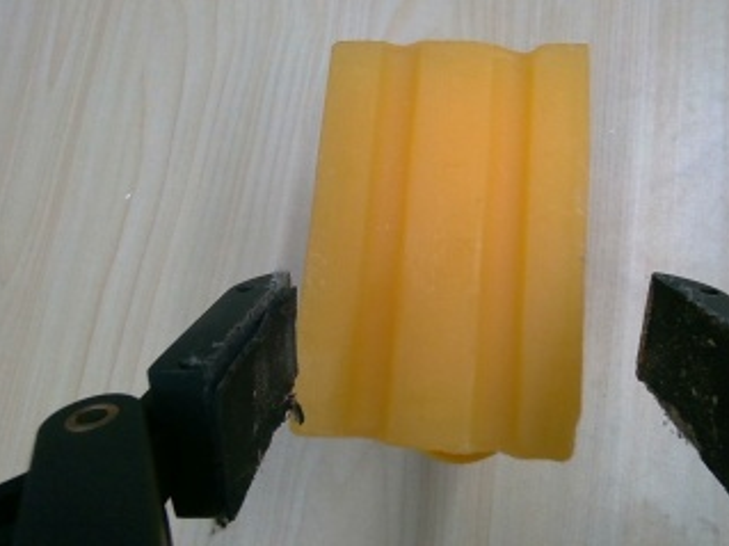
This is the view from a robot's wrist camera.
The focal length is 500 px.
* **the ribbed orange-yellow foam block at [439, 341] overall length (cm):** 10.4
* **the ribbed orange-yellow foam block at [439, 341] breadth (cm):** 6.8
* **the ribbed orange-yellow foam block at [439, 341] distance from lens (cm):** 11.9
